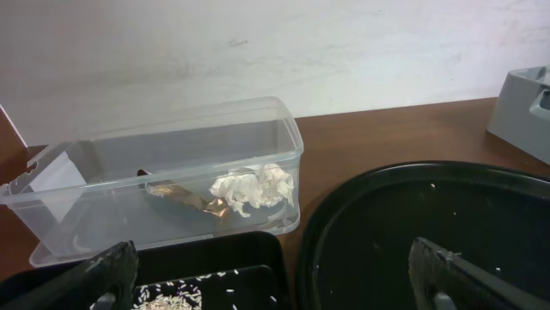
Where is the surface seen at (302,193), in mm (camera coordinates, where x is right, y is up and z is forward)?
(39, -53, 402)

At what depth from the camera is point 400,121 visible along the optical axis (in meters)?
0.567

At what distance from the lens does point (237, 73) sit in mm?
574

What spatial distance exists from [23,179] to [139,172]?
0.425ft

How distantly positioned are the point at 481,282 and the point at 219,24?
0.559 metres

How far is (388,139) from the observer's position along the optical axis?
513mm

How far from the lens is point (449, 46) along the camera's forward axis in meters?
0.572

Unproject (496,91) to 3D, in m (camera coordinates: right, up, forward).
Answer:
(0.503, 0.146, 0.628)

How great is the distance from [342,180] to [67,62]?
0.564 m

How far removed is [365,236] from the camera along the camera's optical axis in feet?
1.038

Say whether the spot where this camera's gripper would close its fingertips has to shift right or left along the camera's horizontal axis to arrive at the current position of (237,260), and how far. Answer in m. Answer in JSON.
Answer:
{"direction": "left", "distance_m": 0.039}

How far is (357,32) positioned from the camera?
54.8 centimetres

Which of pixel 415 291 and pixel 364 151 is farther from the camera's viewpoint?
pixel 364 151

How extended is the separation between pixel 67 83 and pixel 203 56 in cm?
28.3

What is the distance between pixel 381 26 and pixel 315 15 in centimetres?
13.2

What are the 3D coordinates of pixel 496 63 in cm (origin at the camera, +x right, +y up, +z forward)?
(47.6, 20.0, 59.5)

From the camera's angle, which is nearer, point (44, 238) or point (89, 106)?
point (44, 238)

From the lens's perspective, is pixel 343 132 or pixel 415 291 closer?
pixel 415 291

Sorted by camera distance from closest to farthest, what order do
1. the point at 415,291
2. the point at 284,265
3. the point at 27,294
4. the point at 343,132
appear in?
the point at 27,294, the point at 415,291, the point at 284,265, the point at 343,132

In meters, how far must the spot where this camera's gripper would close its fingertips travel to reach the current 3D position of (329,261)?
0.220

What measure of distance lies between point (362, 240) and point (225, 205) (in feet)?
0.522

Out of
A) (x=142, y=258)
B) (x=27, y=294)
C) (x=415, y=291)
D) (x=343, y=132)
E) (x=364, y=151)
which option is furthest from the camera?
(x=343, y=132)

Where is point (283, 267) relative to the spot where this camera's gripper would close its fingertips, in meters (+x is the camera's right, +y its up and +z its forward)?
(0.008, -0.070, 0.164)

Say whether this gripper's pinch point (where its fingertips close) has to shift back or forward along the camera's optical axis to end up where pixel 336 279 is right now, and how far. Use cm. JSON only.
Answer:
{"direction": "forward", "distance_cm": 17.8}

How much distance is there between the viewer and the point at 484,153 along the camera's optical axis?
44.6 cm

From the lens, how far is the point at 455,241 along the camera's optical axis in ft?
0.978

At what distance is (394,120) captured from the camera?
57.7 cm
